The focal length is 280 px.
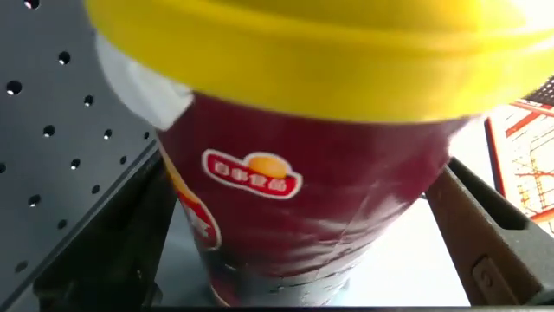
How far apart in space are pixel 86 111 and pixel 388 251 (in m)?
0.21

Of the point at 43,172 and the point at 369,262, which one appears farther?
the point at 369,262

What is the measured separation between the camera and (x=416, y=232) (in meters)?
0.21

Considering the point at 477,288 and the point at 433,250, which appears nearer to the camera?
the point at 477,288

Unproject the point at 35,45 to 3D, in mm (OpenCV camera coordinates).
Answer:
(-103, -49, 121)

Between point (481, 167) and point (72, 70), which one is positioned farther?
point (481, 167)

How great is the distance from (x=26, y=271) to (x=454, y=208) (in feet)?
0.66

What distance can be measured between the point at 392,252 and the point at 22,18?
23.7cm

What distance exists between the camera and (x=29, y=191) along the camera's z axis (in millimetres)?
137

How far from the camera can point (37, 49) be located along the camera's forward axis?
4.83 inches

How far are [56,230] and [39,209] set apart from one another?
19 millimetres

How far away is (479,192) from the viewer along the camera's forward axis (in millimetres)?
88

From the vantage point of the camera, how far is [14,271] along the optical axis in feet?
0.46

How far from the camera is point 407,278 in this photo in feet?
0.62

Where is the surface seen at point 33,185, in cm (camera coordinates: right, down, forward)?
(-11.8, 1.3, 13.8)

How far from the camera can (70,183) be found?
0.16 metres

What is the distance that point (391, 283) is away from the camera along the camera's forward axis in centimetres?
18.7
